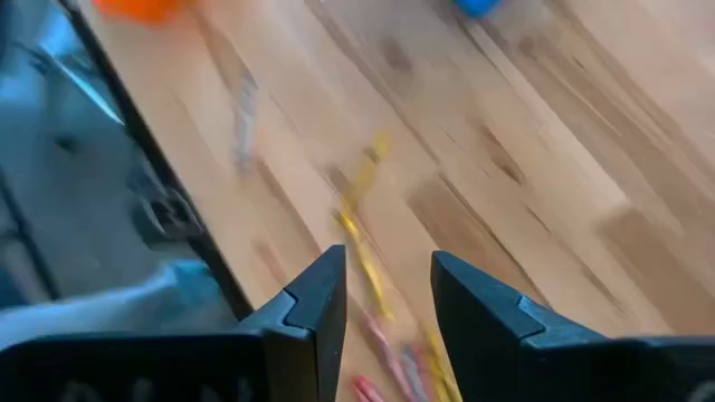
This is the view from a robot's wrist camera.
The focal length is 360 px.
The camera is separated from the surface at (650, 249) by 25.4 cm.
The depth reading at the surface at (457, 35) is 29.7 cm.
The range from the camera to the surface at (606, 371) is 4.2 cm.
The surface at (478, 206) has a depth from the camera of 29.1 cm.
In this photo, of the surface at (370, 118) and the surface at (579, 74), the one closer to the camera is the surface at (579, 74).
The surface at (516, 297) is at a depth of 7.5 cm.
